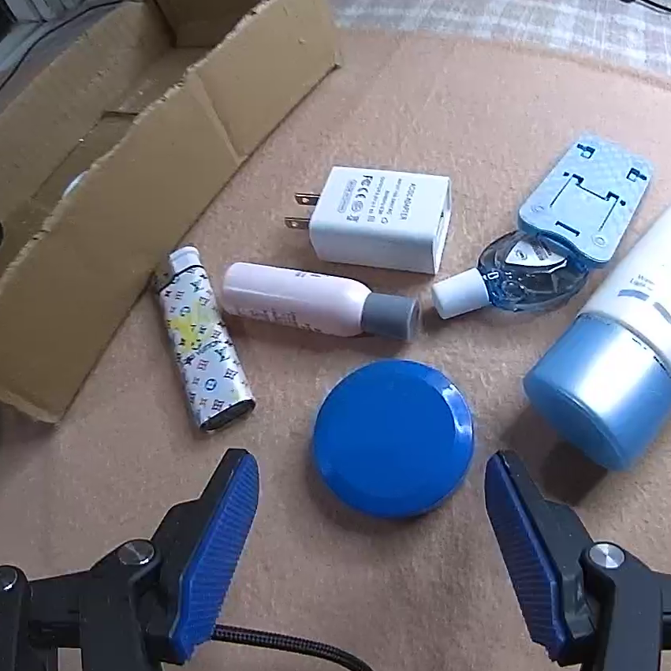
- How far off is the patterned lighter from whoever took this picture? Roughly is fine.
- roughly 174 millimeters
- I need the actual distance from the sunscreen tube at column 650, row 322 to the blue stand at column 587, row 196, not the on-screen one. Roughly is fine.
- roughly 62 millimeters
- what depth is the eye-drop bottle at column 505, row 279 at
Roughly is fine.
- roughly 161 millimeters
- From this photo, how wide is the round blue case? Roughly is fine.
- roughly 50 millimeters
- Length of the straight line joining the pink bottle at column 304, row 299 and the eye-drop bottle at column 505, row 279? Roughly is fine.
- roughly 69 millimeters
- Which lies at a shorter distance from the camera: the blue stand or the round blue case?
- the round blue case
